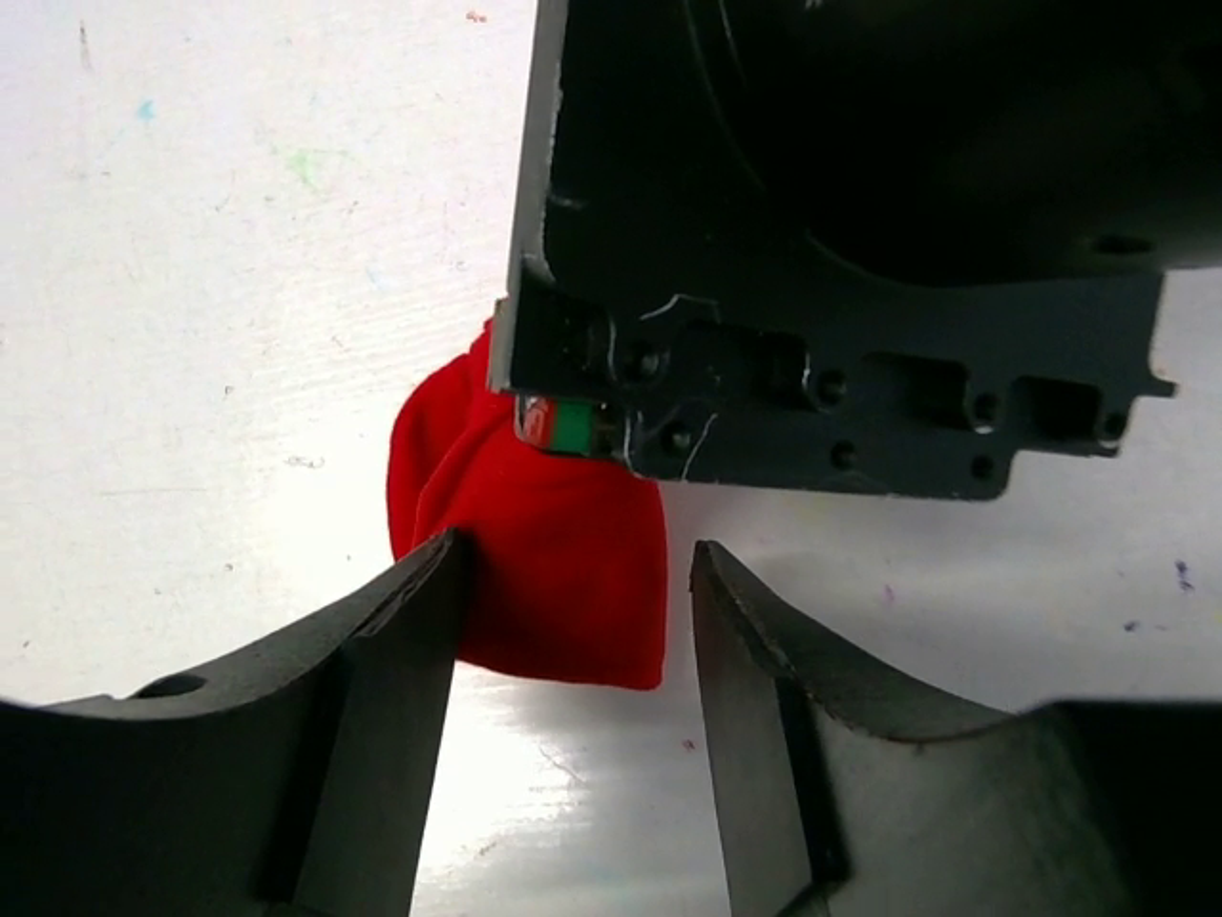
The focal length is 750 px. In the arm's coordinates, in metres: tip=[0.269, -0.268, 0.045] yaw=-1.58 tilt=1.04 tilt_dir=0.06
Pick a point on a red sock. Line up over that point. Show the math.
Red sock: at (566, 530)
Going straight down, the gripper lands at: (579, 552)
Error right in the image ≈ -0.002 m
Error up in the image ≈ 0.005 m
Image right, in the arm's axes = (cos(yaw), sin(yaw)) = (cos(-1.58), sin(-1.58)) = (-0.009, -1.000)
Image up, in the arm's axes = (-sin(yaw), cos(yaw)) = (1.000, -0.009)
Move = error right × image right + error up × image up = -0.002 × (-0.009, -1.000) + 0.005 × (1.000, -0.009) = (0.005, 0.002) m
Goal = tip + move = (0.269, -0.268) + (0.005, 0.002) = (0.274, -0.266) m
Length of the move = √(0.005² + 0.002²) = 0.005 m
Lined up to begin with (within 0.02 m)? 0.005 < 0.02, so yes
